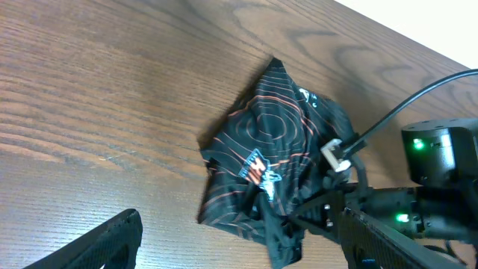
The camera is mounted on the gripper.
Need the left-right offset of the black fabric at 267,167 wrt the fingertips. 35 millimeters to the right, roughly.
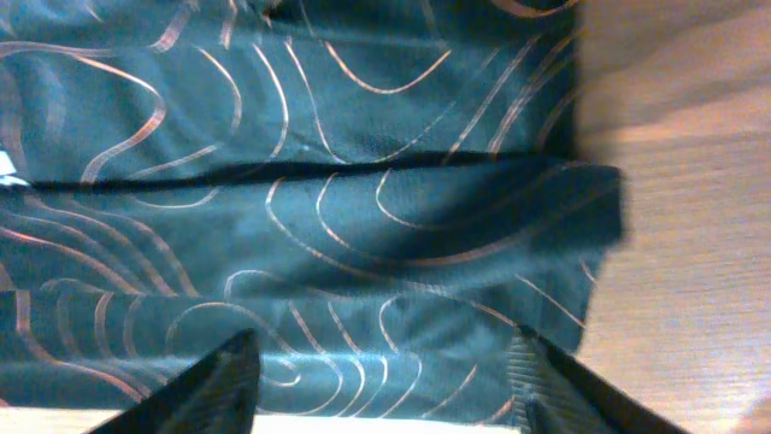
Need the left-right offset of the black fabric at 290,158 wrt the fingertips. 34 millimeters to the left, roughly.
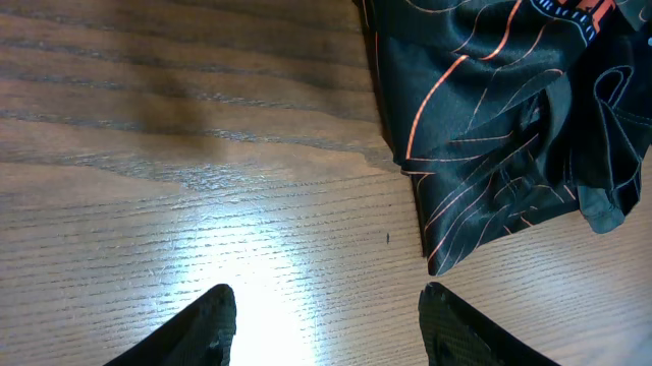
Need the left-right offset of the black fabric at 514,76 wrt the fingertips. 83 millimeters to the right, roughly.
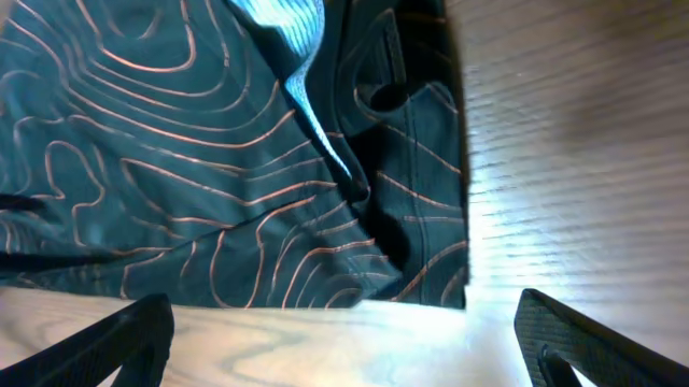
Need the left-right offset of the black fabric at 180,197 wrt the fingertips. 86 millimeters to the left, roughly.
